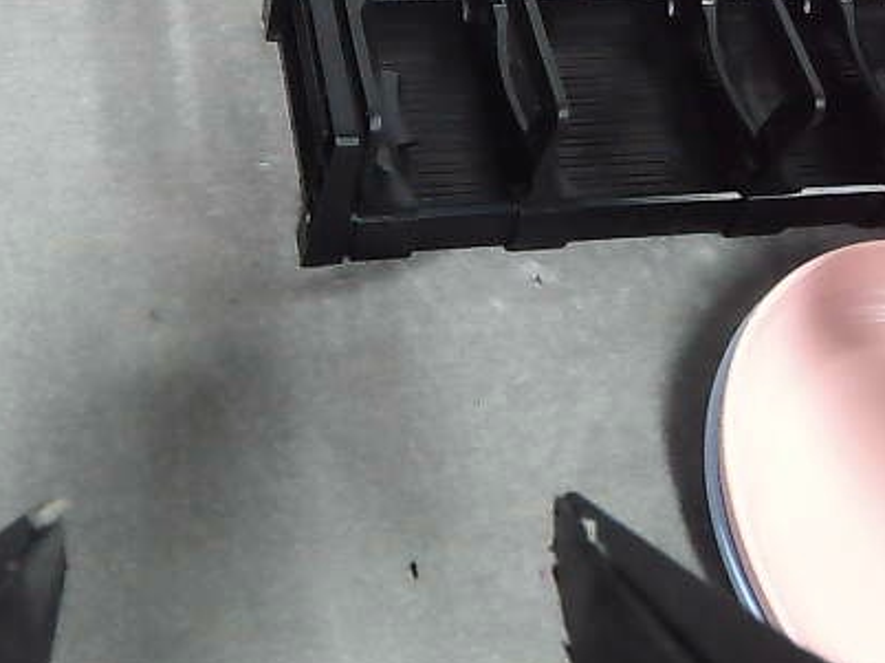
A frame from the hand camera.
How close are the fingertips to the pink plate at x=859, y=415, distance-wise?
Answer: 31.4 cm
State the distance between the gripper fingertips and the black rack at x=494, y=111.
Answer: 30.5 cm
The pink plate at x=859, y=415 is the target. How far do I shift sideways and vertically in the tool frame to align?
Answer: right 19.8 cm, then down 10.0 cm
